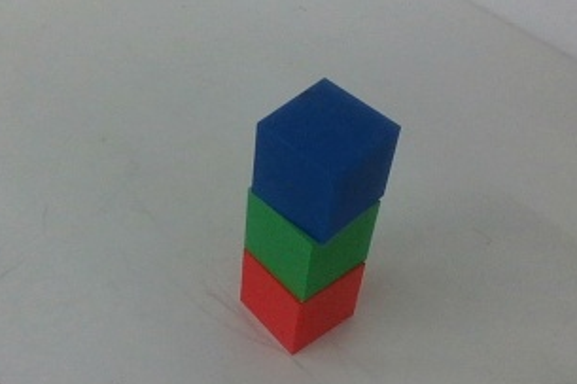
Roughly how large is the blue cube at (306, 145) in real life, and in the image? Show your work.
Real span ≈ 7.1 cm
Opposite edges: (267, 117), (378, 197)
Span in the image = √((378 − 267)² + (197 − 117)²) = 137 px
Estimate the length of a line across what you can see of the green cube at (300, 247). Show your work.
Real span ≈ 6.7 cm
Opposite edges: (246, 243), (367, 252)
Span in the image = √((367 − 246)² + (252 − 243)²) = 121 px
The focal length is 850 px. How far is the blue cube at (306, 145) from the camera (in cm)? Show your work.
Depth = focal length × real span ÷ span in the image = 850 × 7.1 ÷ 137 = 44.1 cm
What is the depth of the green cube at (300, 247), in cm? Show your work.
Depth = focal length × real span ÷ span in the image = 850 × 6.7 ÷ 121 = 47.1 cm
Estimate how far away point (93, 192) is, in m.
0.57
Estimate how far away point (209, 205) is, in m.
0.57
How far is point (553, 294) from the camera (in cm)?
53.9
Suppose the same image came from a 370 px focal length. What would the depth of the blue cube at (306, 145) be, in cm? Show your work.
Depth = focal length × real span ÷ span in the image = 370 × 7.1 ÷ 137 = 19.2 cm
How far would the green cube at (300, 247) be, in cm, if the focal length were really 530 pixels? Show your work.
Depth = focal length × real span ÷ span in the image = 530 × 6.7 ÷ 121 = 29.3 cm
